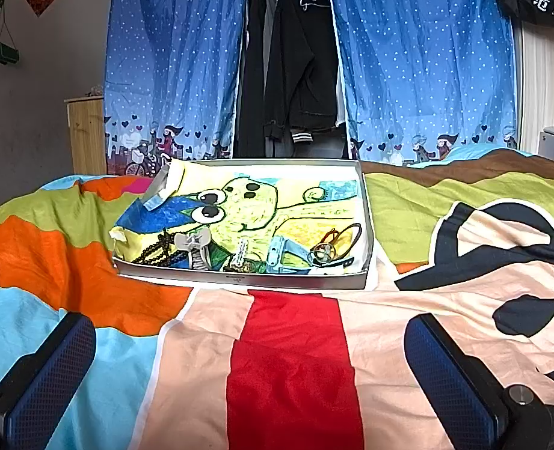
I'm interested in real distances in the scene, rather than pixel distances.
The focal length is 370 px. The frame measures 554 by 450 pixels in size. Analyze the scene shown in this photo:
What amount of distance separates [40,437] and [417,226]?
53.8 cm

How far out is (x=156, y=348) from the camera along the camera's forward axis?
1.159ft

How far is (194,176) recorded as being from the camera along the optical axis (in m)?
0.654

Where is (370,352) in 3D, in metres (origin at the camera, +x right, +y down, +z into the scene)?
(0.096, 0.129, 0.351)

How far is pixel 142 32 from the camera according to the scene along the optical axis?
4.299 ft

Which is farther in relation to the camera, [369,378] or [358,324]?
[358,324]

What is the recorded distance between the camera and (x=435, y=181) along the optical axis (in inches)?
25.36

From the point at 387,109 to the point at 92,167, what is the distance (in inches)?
56.61

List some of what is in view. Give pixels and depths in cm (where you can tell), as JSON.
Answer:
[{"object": "shallow grey tray", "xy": [238, 277], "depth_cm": 46.3}, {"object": "black bead string", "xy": [156, 246]}, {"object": "grey clip", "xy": [193, 241], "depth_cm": 54.1}, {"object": "dark hoop", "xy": [347, 237]}]

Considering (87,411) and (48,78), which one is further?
(48,78)

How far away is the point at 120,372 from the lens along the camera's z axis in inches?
12.61

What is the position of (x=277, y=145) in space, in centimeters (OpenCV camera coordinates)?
(0.2, -30.9, 142.5)

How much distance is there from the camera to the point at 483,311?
38.1cm

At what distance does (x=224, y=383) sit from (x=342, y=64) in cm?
115.9

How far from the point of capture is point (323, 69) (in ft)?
4.275

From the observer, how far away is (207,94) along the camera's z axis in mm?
1304

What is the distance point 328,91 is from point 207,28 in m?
0.521

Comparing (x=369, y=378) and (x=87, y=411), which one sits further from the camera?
(x=369, y=378)
